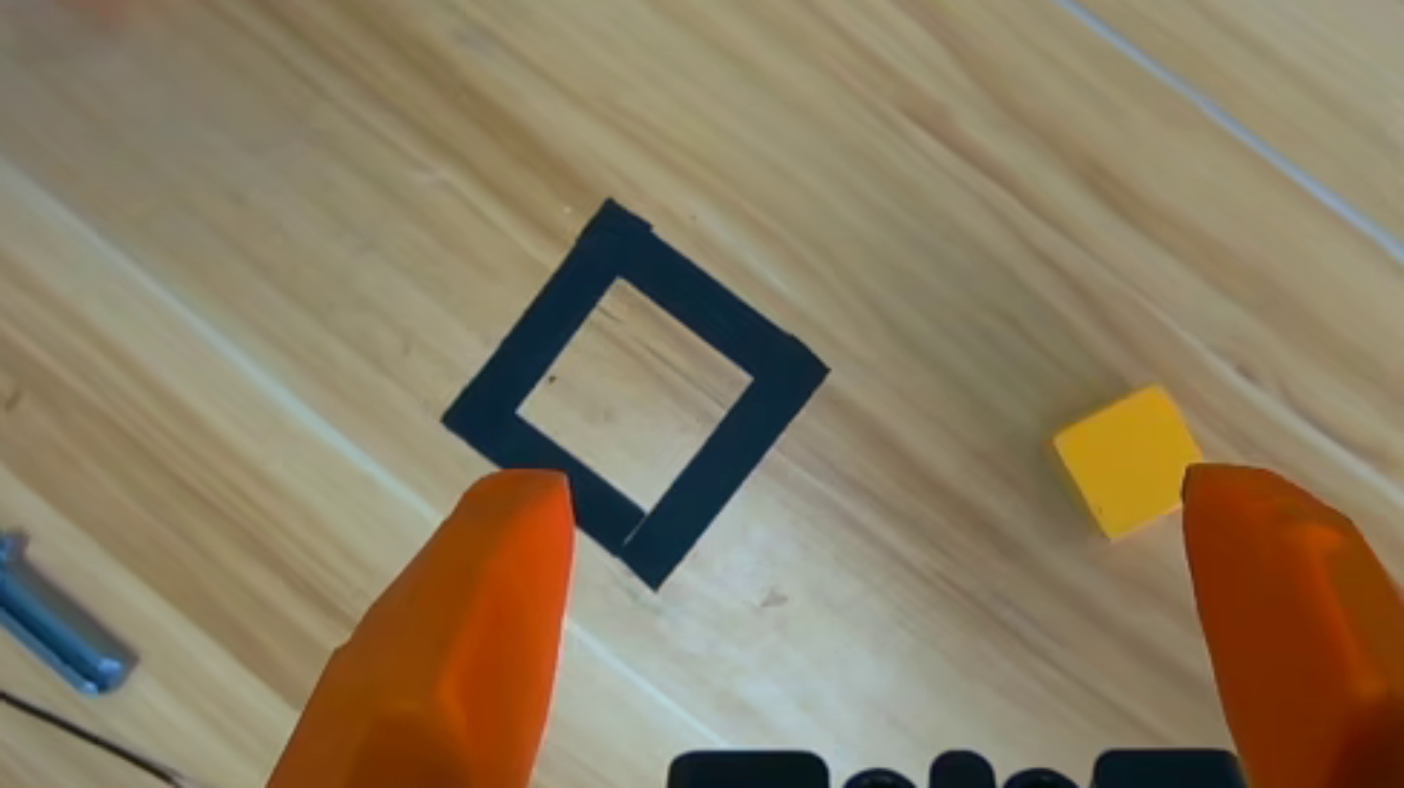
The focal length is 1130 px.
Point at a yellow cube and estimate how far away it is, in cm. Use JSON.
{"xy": [1126, 458], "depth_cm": 35.8}
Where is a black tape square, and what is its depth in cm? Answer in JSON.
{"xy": [717, 294], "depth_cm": 40.8}
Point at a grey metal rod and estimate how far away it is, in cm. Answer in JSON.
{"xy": [15, 582], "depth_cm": 41.0}
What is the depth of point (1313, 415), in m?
0.39
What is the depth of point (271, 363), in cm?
41.8
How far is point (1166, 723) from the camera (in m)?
0.40
